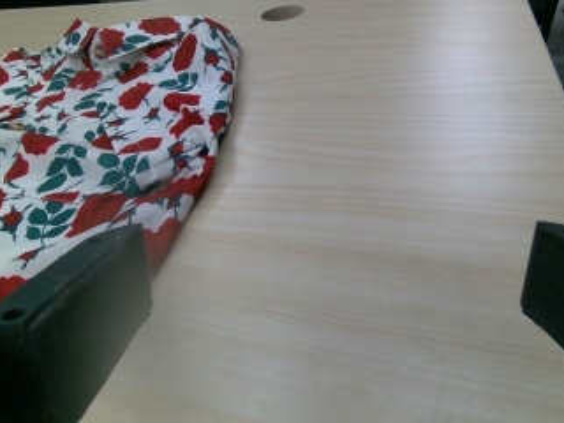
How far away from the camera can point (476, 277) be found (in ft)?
0.52

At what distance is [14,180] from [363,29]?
1.047 ft

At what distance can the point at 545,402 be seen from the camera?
12.2 centimetres

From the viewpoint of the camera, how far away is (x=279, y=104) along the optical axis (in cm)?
28.7

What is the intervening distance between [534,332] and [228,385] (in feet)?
0.38

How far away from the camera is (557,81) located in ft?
0.83

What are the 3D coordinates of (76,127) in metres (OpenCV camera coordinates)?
(-0.157, -0.064, 0.301)

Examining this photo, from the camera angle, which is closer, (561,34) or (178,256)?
(178,256)

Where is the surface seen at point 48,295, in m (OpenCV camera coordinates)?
(-0.038, 0.014, 0.063)

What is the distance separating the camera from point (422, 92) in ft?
0.88

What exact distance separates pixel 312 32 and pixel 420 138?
206mm

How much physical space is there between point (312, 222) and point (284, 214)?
1.7 centimetres

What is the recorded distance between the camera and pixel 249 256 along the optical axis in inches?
7.38

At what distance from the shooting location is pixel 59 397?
0.06m

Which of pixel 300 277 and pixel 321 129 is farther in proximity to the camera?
pixel 321 129

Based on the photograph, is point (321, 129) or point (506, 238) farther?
point (321, 129)

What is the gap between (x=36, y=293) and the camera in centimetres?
6.4
